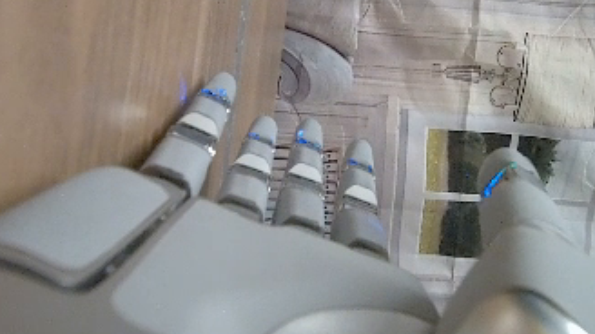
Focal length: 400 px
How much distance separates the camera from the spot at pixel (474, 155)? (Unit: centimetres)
55.5
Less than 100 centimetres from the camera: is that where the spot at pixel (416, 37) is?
Yep.
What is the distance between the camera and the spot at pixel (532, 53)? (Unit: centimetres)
51.7
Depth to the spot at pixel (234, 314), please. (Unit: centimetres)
6.2
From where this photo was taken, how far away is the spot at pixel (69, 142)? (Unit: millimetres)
100
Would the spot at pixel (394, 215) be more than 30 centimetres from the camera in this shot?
Yep.
